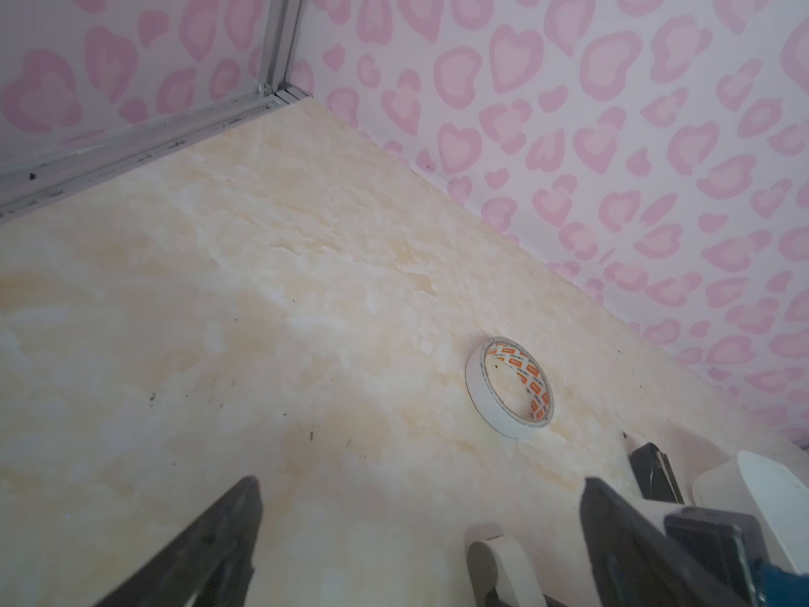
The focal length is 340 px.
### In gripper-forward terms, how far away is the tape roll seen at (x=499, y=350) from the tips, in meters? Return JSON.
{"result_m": 0.24}

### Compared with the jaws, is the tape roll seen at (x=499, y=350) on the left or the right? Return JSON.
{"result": "right"}

